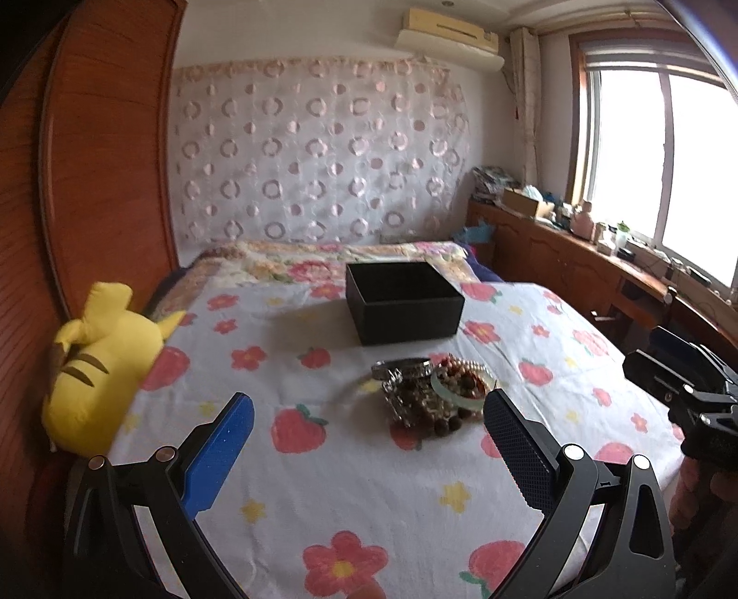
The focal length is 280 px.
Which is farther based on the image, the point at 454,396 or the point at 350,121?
the point at 350,121

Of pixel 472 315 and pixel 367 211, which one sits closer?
pixel 472 315

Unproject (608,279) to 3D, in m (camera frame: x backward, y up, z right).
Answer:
(-1.021, 0.165, 1.182)

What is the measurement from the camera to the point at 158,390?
0.777ft

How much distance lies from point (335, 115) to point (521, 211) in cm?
147.9

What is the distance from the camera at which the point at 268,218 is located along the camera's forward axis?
196.9cm

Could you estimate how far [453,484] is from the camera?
0.18m

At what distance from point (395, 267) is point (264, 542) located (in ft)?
1.25

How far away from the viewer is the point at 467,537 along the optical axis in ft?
0.47

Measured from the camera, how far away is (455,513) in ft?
0.53

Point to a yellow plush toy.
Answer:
(99, 364)

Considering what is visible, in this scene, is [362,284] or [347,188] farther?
[347,188]

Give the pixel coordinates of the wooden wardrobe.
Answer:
(106, 175)

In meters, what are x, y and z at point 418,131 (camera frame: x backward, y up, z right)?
(-1.818, 1.385, 0.377)

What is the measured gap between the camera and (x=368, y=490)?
18.2 cm

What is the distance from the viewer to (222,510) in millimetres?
149

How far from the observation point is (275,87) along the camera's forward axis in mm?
1461

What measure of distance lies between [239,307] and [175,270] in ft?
3.32

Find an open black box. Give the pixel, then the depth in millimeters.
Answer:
(404, 302), 312 millimeters

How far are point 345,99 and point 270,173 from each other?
0.78 meters
